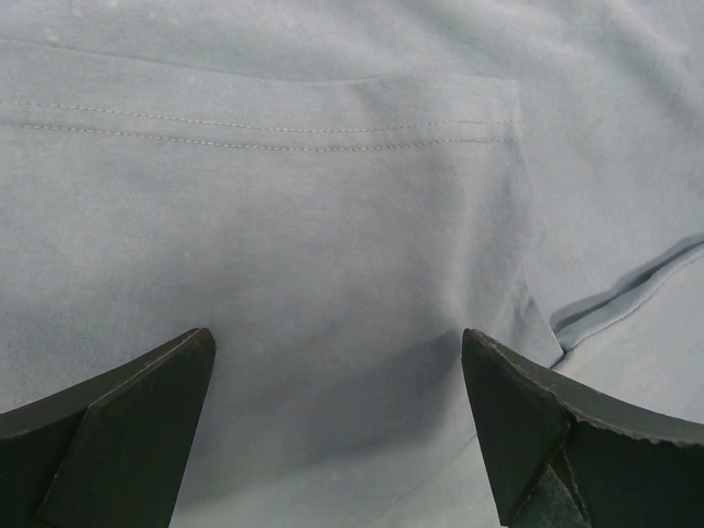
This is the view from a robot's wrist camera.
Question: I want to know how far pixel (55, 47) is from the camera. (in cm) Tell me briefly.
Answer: I'd estimate 13.4 cm.

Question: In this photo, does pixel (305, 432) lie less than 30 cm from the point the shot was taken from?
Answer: Yes.

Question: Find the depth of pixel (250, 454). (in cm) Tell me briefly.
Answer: About 16.4 cm from the camera.

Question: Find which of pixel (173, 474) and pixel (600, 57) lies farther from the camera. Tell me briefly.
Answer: Pixel (600, 57), I'd say.

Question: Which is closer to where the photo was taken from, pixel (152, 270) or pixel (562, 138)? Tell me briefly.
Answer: The nearer one is pixel (152, 270).

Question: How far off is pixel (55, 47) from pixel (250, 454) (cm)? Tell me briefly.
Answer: Best guess: 15.4 cm.

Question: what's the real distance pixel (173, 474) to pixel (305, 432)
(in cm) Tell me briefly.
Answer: 6.3 cm

